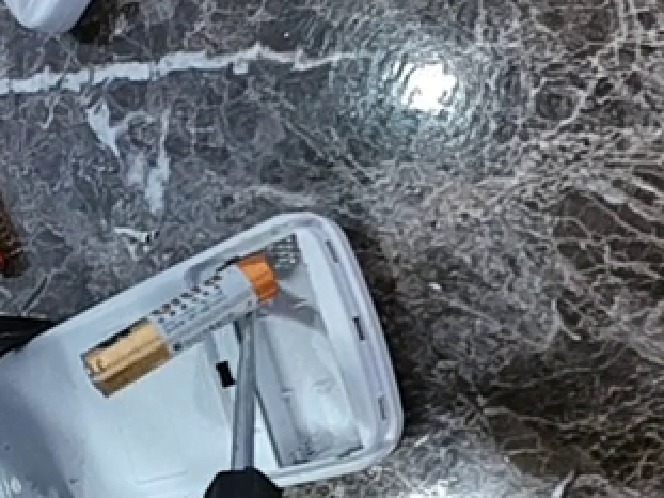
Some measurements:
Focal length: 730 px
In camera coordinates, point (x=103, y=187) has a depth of 7.9 inches.
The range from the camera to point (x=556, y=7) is 5.4 inches.
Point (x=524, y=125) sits 5.5 inches from the camera.
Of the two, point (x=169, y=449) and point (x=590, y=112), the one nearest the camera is point (x=590, y=112).
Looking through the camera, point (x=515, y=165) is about 5.5 inches away.
